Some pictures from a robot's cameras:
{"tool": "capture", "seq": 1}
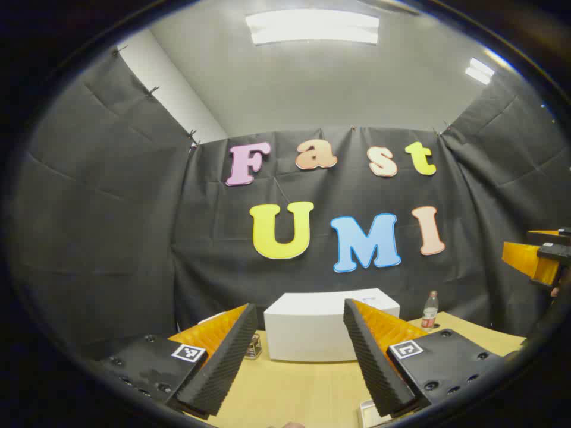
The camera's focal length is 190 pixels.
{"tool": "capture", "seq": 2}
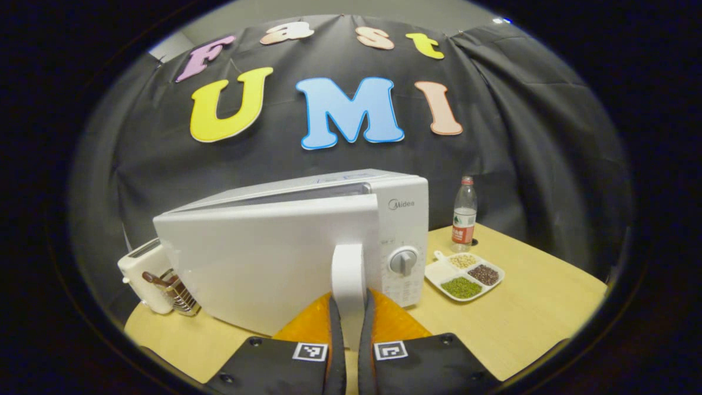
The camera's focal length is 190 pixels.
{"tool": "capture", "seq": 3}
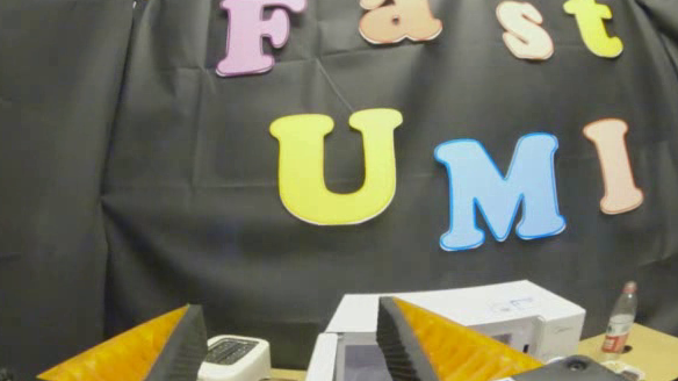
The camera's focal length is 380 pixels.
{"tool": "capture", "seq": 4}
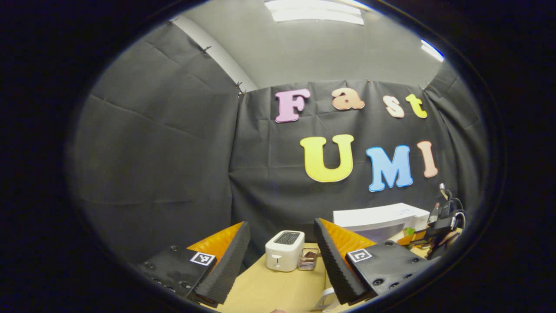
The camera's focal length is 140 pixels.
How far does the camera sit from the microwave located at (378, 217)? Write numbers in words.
forty-three centimetres
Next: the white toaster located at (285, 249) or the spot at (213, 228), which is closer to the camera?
the white toaster located at (285, 249)
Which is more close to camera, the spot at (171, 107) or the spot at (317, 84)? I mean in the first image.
the spot at (171, 107)
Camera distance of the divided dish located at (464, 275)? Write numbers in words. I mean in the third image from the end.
thirty-three centimetres
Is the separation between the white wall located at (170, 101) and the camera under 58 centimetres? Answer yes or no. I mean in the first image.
no
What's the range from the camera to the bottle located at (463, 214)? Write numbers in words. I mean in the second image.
forty-two centimetres
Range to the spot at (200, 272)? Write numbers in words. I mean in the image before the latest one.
ninety centimetres
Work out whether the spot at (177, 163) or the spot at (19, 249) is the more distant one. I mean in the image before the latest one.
the spot at (177, 163)
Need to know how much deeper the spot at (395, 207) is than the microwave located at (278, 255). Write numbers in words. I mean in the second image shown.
eight centimetres
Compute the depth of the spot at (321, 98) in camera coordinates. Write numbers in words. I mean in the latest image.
ninety-nine centimetres
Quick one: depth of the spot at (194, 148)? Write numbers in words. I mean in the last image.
sixty-six centimetres
